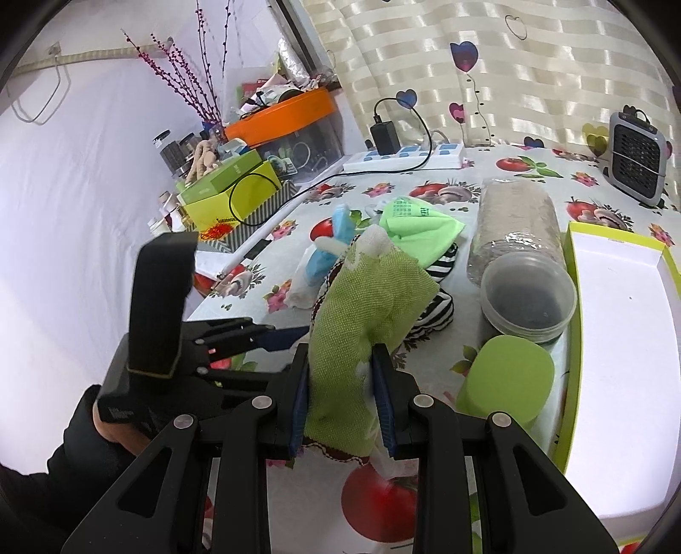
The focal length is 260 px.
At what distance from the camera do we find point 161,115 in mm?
713

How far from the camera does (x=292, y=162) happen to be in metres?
0.595

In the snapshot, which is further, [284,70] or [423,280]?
[284,70]

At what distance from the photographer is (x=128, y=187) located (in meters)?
0.737

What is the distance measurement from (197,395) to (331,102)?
0.679m

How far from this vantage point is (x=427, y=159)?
416 mm

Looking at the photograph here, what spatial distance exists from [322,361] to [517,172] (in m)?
0.439

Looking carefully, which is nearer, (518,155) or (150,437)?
(150,437)

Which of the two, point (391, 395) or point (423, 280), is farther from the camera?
point (423, 280)

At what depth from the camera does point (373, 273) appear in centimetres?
11.1

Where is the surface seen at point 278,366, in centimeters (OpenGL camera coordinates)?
(-5.9, -7.9, -24.5)

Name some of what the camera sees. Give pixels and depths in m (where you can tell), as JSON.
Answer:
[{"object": "power strip", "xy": [404, 156], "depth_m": 0.450}, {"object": "green lid", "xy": [507, 379], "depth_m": 0.105}, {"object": "small grey fan", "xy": [636, 158]}, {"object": "clear round tub", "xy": [528, 298]}, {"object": "wrapped beige roll", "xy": [515, 222], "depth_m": 0.170}]

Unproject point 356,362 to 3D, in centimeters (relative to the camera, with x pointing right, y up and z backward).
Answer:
(0.7, -3.1, -10.5)

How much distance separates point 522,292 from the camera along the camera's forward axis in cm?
13.6

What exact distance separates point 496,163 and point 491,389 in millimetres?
432

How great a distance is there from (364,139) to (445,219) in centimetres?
50.8

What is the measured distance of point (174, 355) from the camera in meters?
0.105

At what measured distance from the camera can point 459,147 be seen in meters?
0.404
